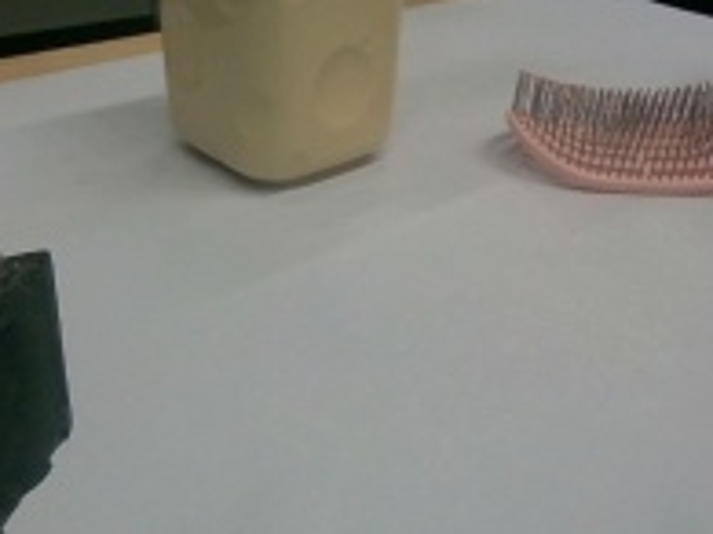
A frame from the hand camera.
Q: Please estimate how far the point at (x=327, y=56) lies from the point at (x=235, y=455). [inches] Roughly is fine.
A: 7 inches
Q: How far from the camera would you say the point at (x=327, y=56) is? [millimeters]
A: 313 millimeters
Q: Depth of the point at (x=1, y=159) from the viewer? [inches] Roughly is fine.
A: 14 inches
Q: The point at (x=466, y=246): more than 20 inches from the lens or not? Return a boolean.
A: False
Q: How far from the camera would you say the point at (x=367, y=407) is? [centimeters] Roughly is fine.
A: 23 centimeters
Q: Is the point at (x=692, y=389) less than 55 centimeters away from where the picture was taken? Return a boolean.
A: True
